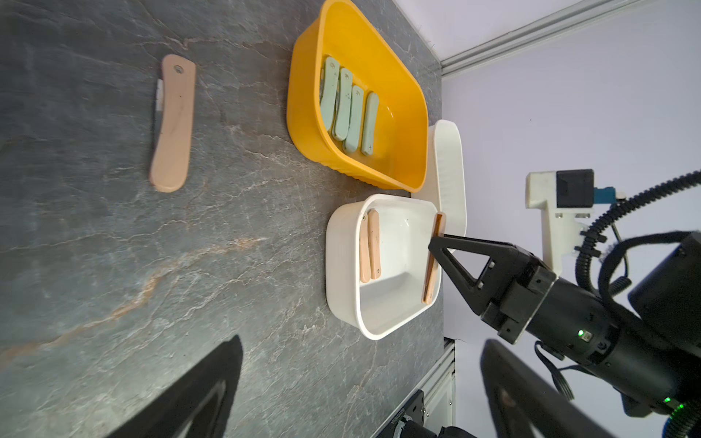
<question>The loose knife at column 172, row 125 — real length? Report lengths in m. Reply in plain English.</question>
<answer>The physical length of the loose knife at column 172, row 125 comes to roughly 0.101 meters.</answer>
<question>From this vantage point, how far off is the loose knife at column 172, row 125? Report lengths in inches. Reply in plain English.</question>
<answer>The loose knife at column 172, row 125 sits 7.3 inches from the camera.</answer>
